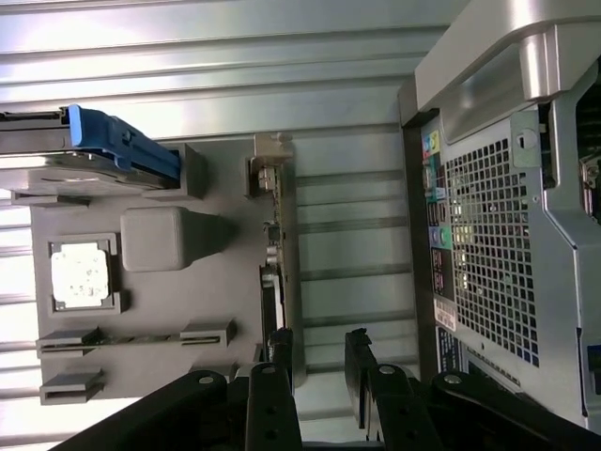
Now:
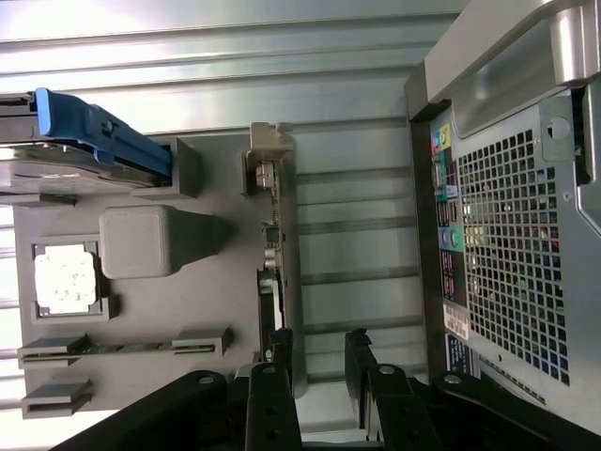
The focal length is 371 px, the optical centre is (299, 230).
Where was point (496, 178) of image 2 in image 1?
[478, 182]
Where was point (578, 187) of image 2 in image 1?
[545, 191]
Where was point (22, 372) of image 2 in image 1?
[38, 362]
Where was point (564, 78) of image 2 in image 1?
[531, 95]
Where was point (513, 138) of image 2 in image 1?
[492, 146]
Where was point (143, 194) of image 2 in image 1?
[153, 195]
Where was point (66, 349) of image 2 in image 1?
[80, 340]
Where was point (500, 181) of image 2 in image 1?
[481, 184]
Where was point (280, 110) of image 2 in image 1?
[279, 116]
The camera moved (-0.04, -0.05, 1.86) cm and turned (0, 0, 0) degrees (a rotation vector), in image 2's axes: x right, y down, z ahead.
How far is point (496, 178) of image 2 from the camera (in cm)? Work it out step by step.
In image 1: (478, 182)
Lens distortion: small
Without the rotation = (478, 182) rotated by (0, 0, 0) degrees = (478, 182)
Shift in x = 478 - 496 = -18 px
Pixels from centre = 478 - 299 = 179 px
Depth = (focal length · move right - pixels from centre · move ahead) / shift = (371 · (-0.04) - 179 · 1.86) / (-18) = (-14.84 - 332.94) / (-18) = -347.78 / (-18) = 19.3 cm
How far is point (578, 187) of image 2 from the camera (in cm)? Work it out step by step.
In image 1: (545, 191)
Lens distortion: small
Without the rotation = (545, 191) rotated by (0, 0, 0) degrees = (545, 191)
Shift in x = 545 - 578 = -33 px
Pixels from centre = 545 - 299 = 246 px
Depth = (focal length · move right - pixels from centre · move ahead) / shift = (371 · (-0.04) - 246 · 1.86) / (-33) = (-14.84 - 457.56) / (-33) = -472.4 / (-33) = 14.3 cm
